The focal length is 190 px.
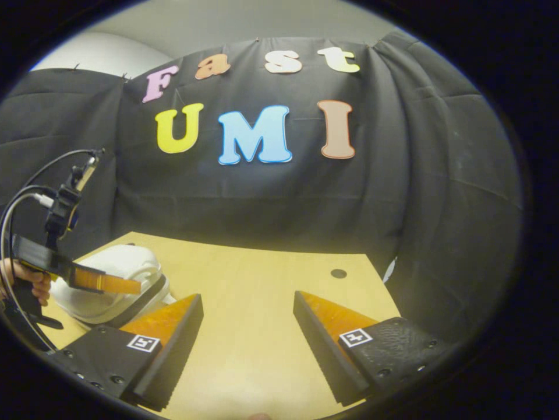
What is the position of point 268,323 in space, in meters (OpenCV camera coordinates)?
(-0.012, 0.272, 0.329)

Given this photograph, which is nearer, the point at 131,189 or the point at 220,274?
the point at 220,274

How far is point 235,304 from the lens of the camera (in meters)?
0.381

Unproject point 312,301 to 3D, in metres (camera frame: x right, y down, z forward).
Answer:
(0.029, 0.078, 0.126)

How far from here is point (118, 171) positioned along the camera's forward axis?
2.767 ft

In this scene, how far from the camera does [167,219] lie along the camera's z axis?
2.778 feet

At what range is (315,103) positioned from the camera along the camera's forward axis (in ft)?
2.220

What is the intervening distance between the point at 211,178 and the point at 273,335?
2.395ft

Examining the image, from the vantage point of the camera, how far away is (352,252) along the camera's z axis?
2.513 ft

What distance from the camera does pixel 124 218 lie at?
890mm

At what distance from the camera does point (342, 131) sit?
68.2 cm

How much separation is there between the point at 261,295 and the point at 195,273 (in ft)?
0.704

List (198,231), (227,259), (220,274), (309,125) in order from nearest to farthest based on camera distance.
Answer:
(220,274)
(227,259)
(309,125)
(198,231)

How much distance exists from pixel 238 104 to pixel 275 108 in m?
0.176

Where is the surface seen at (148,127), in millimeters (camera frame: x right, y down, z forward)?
(-724, -560, 779)

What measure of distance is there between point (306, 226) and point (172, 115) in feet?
3.069

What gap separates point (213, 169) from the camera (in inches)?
30.65

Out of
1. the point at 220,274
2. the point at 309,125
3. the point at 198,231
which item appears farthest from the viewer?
the point at 198,231

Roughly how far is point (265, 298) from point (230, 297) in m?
0.087

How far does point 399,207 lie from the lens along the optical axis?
0.697 metres

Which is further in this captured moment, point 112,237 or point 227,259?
point 112,237

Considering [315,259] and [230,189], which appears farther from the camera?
[230,189]

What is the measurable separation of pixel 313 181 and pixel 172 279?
2.104 ft
